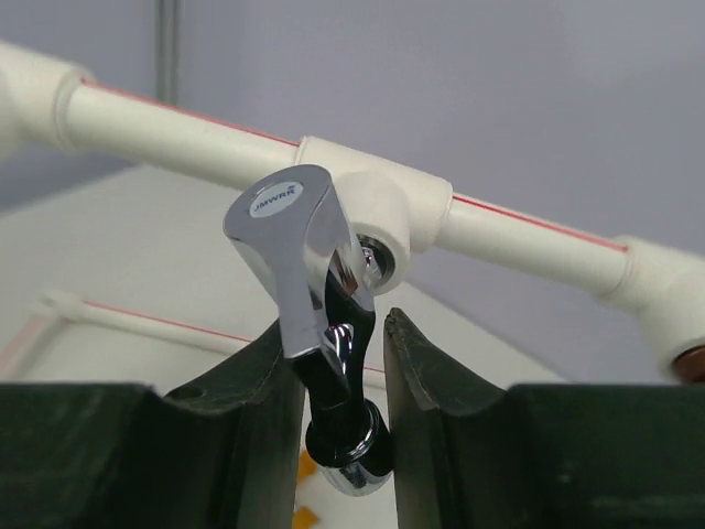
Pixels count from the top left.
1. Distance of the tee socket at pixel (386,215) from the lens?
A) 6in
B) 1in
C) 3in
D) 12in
A)
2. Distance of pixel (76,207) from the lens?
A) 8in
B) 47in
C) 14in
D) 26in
D)
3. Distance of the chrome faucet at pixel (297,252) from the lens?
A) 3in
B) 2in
A)
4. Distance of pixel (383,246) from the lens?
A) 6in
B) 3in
A)
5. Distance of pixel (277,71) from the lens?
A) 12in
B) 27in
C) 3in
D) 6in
B)
